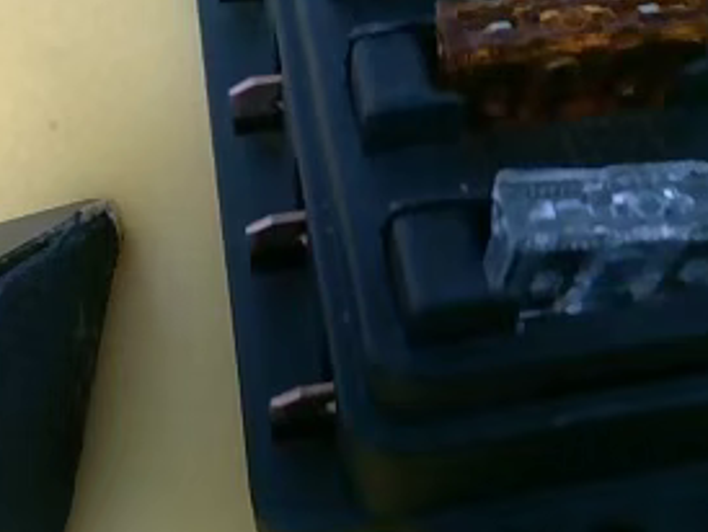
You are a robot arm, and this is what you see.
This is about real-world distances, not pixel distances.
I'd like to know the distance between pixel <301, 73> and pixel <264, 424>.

~3.0 cm

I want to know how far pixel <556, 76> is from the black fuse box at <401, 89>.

~1.2 cm

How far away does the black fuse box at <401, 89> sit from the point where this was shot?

~7.7 cm

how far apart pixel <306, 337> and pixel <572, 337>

~2.5 cm

